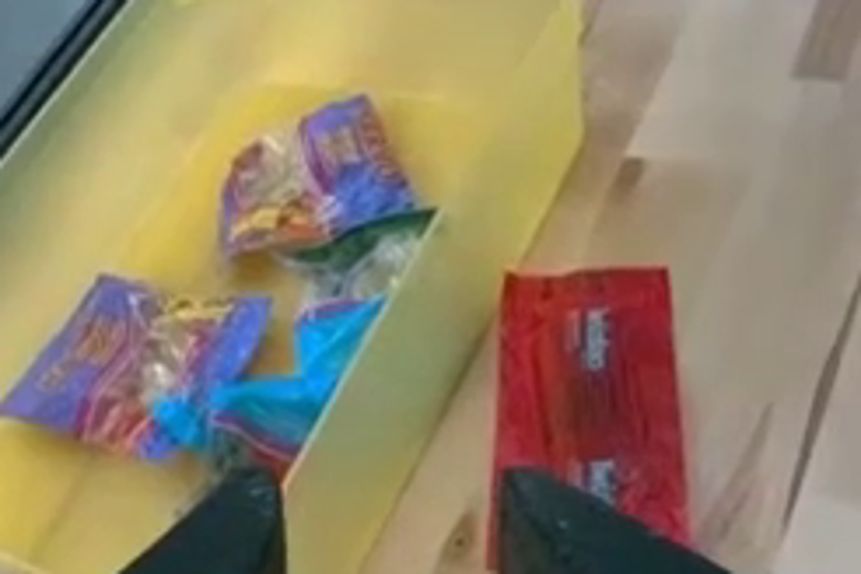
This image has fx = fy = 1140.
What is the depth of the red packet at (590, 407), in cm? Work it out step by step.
Real size ≈ 5.2 cm
Edge pixels: (498, 407), (677, 407)
Size in the image = 677 - 498 = 179 px
Distance = focal length × real size / size in the image = 1140 × 5.2 / 179 = 33.1 cm
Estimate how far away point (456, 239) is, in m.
0.337
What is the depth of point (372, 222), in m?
0.403
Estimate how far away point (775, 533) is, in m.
0.299
